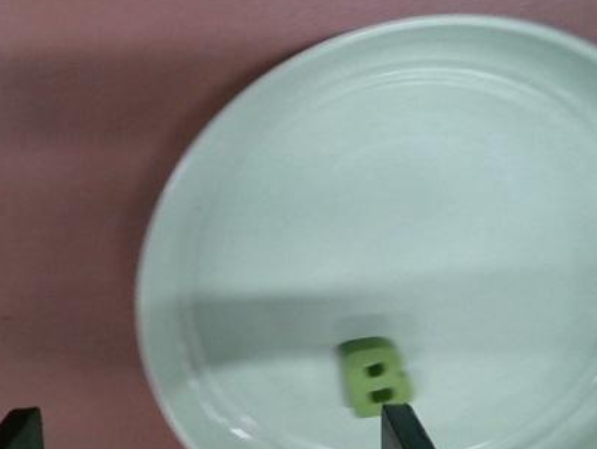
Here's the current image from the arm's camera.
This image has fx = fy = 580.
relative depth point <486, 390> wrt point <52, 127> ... 0.04 m.
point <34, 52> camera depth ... 0.19 m.
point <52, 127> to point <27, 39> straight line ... 0.03 m.
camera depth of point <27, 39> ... 0.19 m.
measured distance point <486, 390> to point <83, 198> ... 0.17 m.
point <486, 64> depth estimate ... 0.19 m.
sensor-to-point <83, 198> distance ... 0.21 m.
